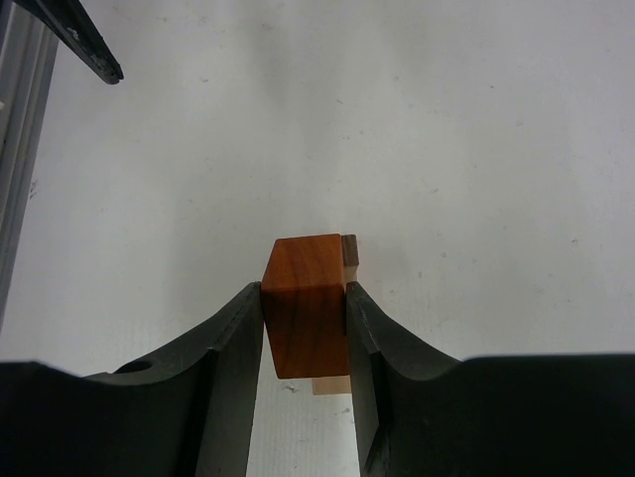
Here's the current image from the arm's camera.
The camera sees point (181,388) at a depth of 61mm.
Point (274,270) is at a depth of 148mm.
The camera sees point (389,345) at a depth of 86mm.
When point (106,119) and point (324,455) are compared by distance to the camera, the closer is point (324,455).
Measured in 3D, the distance from point (106,119) to point (274,270) is 212mm.
Point (104,289) sits 246mm from the camera.
From where the picture was taken, point (202,116) is about 276mm away.
The distance of point (104,289) from point (389,345) is about 220mm.
